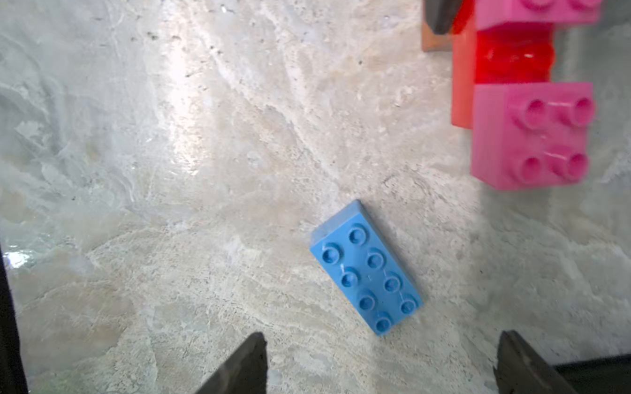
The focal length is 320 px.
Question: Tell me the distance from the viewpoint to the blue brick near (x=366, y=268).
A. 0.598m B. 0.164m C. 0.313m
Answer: B

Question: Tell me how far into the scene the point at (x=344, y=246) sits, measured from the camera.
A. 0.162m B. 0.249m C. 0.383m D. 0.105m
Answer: A

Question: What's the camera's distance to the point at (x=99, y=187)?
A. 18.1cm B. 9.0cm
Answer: A

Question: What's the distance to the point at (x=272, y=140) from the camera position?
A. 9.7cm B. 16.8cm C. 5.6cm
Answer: B

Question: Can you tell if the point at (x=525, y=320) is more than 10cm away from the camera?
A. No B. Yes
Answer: B

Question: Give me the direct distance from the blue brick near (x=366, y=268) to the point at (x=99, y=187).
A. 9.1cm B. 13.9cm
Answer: B

